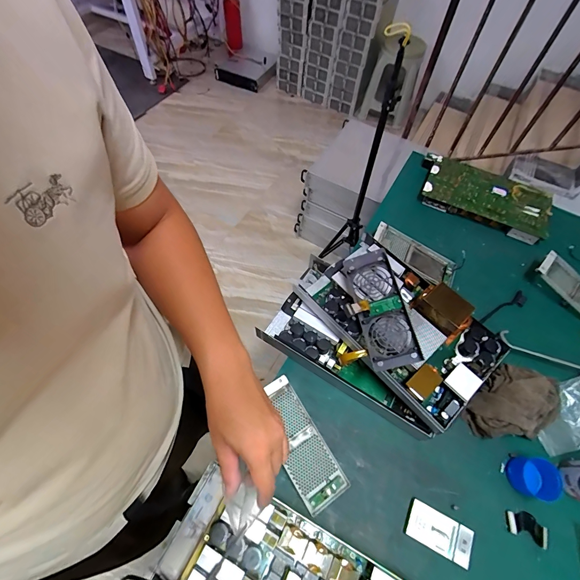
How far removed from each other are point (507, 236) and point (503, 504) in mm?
658

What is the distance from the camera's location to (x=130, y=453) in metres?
0.29

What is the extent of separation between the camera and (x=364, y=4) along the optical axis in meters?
1.83

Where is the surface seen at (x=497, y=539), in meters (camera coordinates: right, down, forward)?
(0.348, 0.419, 0.532)

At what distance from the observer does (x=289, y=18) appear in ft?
6.71

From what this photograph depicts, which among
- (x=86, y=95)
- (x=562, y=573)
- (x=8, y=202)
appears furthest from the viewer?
(x=562, y=573)

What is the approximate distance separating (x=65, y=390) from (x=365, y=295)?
20.84 inches

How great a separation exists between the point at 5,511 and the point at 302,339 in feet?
1.67

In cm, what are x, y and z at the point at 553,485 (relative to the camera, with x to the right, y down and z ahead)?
(45.0, 33.3, 54.2)

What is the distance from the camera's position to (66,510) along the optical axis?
0.831ft

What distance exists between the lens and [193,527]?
0.53 metres

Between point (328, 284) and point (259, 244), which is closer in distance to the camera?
point (328, 284)

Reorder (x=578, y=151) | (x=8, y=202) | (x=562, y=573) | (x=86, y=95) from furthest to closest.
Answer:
(x=578, y=151) → (x=562, y=573) → (x=86, y=95) → (x=8, y=202)

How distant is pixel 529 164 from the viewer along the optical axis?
148.1 cm

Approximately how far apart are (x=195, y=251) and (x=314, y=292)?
363 mm

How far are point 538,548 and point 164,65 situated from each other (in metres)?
3.03

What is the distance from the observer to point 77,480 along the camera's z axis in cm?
25.1

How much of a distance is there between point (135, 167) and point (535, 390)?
76.4 centimetres

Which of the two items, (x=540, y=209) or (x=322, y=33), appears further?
(x=322, y=33)

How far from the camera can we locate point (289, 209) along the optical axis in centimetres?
189.2

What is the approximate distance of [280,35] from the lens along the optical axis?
2.19 m

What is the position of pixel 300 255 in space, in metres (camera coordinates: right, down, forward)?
(0.063, -0.199, 1.834)

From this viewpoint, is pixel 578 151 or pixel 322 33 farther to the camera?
pixel 322 33
